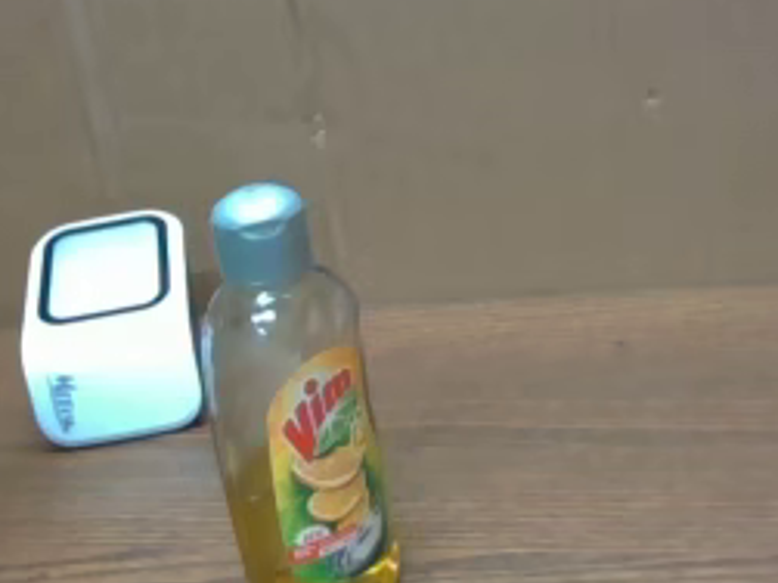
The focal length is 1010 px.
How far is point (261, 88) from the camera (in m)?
0.600
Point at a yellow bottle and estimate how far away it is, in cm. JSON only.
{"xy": [280, 330], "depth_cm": 33.0}
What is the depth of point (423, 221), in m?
0.612
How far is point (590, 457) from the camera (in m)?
0.450
